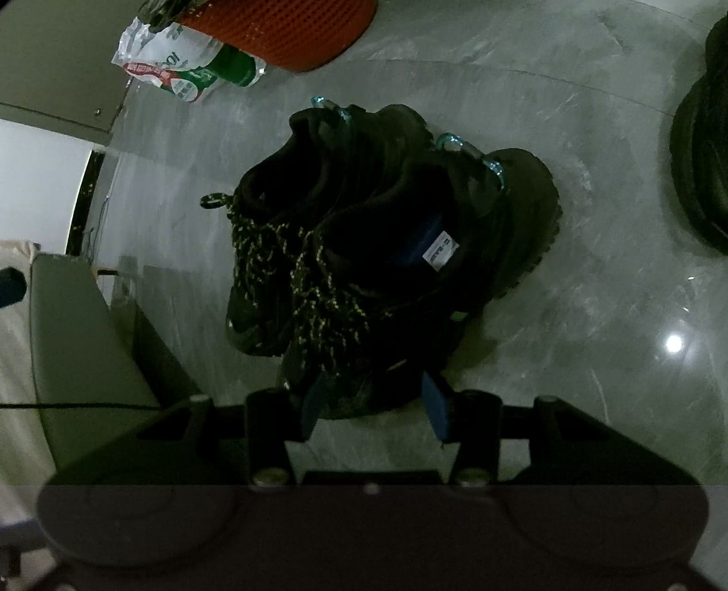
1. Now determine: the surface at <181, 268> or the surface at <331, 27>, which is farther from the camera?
the surface at <181, 268>
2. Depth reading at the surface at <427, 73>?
29.8 centimetres
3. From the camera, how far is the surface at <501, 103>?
25.6 centimetres
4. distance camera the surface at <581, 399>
21.0 centimetres
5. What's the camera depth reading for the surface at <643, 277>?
19.1 centimetres
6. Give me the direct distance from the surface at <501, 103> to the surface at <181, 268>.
53.2 centimetres
